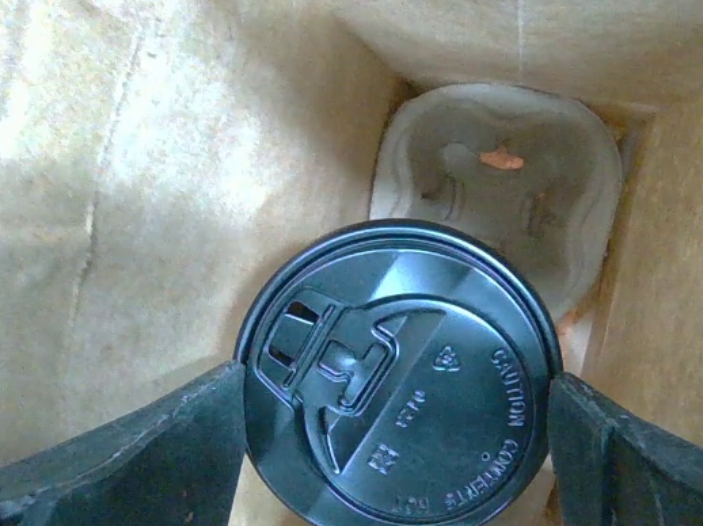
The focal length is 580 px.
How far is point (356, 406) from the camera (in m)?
0.139
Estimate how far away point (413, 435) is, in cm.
14.0
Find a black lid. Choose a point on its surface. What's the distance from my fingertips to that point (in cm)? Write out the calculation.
Where the fingertips would meet: at (397, 377), depth ≈ 14.9 cm
Black lid: at (399, 357), depth ≈ 13.7 cm
Ahead = object depth − fingertip depth = 13.7 − 14.9 = -1.2 cm
Right of the fingertips ≈ 0.1 cm
Down from the fingertips ≈ -0.6 cm
Straight-line distance = √(ahead² + right² + down²) = √((-1.2)² + 0.1² + (-0.6)²) = 1.3 cm
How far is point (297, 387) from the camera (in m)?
0.138
